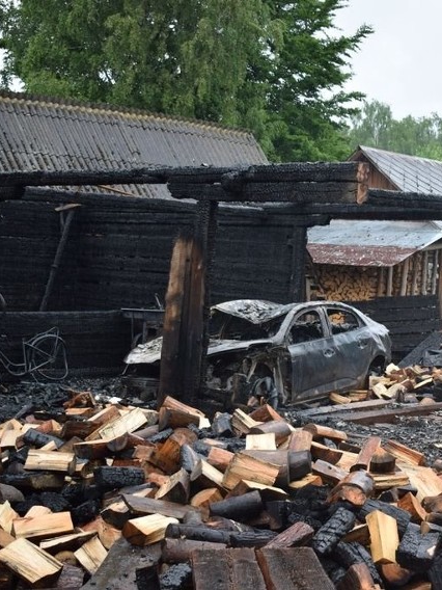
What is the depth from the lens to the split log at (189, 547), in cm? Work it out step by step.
Opposite edges: (161, 545), (225, 548)
Real size across the view ≈ 38.5 cm
Size in pixels = sqrt((225 - 161)^2 + (548 - 545)^2) = 64 px
Focal length ≈ 830 px
Depth = focal length * real size / size in pixels = 830 * 38.5 / 64 = 499.3 cm
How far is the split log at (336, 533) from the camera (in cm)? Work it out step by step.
Opposite edges: (351, 509), (315, 551)
Real size across the view ≈ 35.7 cm
Size in pixels = sqrt((351 - 315)^2 + (551 - 509)^2) = 55 px
Depth = focal length * real size / size in pixels = 830 * 35.7 / 55 = 538.7 cm
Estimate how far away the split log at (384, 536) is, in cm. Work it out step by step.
Opposite edges: (378, 510), (386, 563)
Real size across the view ≈ 35.0 cm
Size in pixels = sqrt((386 - 378)^2 + (563 - 510)^2) = 54 px
Depth = focal length * real size / size in pixels = 830 * 35.0 / 54 = 538.0 cm
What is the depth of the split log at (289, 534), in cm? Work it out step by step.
Opposite edges: (266, 548), (306, 523)
Real size across the view ≈ 29.8 cm
Size in pixels = sqrt((306 - 266)^2 + (548 - 523)^2) = 47 px
Depth = focal length * real size / size in pixels = 830 * 29.8 / 47 = 526.3 cm
